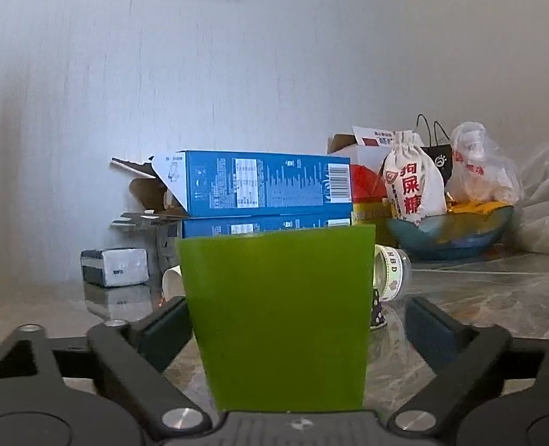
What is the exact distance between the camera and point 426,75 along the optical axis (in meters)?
1.114

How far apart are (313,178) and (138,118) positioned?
1.297 ft

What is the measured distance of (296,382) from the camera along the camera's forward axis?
4.61 inches

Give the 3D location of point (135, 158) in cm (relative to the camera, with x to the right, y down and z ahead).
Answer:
(-28.7, -12.9, 76.6)

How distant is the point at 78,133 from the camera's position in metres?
0.710

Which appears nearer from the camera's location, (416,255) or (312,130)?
(416,255)

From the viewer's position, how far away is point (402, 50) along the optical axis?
1161 mm

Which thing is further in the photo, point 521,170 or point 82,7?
point 82,7

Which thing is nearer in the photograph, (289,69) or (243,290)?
(243,290)

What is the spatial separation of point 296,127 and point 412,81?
0.502 meters

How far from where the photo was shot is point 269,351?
117mm

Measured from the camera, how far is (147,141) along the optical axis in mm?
779

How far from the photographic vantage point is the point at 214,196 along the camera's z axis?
1.879ft

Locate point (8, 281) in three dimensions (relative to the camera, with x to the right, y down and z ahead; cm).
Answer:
(-51.5, 11.6, 63.0)

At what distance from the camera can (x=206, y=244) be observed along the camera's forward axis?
121mm

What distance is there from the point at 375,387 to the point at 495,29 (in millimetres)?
1100

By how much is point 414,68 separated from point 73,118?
3.312 ft

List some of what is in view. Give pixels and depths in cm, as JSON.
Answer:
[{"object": "green plastic cup", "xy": [280, 316], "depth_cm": 11.5}]
